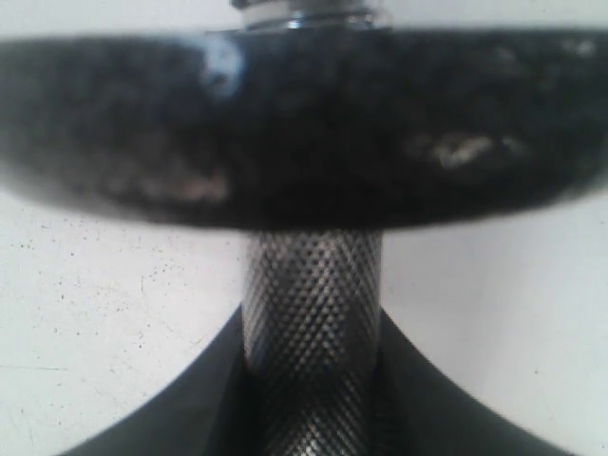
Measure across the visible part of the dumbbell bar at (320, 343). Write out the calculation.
True size: about 2.5 cm
Endpoints: (243, 343), (377, 343)
Size in pixels = 377 - 243 = 134 px
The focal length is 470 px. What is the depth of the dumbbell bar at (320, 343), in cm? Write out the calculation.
Depth = focal length * true size / size in pixels = 470 * 2.5 / 134 = 8.8 cm
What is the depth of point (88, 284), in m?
0.156
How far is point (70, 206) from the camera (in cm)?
15.3
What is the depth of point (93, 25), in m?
0.153
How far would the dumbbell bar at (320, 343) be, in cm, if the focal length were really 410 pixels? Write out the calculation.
Depth = focal length * true size / size in pixels = 410 * 2.5 / 134 = 7.6 cm
